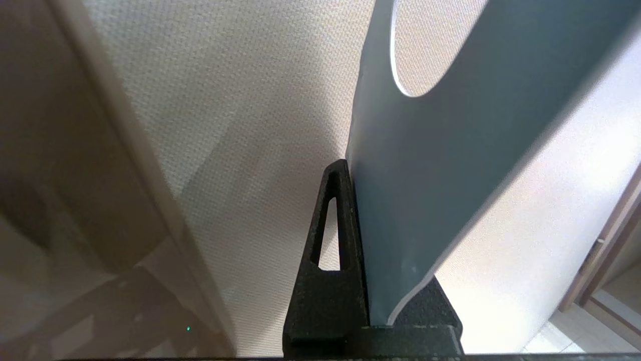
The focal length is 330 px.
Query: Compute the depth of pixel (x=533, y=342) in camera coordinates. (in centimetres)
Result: 92.7 cm.
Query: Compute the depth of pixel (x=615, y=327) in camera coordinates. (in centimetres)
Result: 91.8 cm.
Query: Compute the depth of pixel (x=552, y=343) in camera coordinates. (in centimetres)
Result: 91.8 cm.
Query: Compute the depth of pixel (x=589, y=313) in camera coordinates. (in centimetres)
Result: 96.7 cm.
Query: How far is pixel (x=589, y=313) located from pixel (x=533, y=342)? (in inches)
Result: 8.2 in.
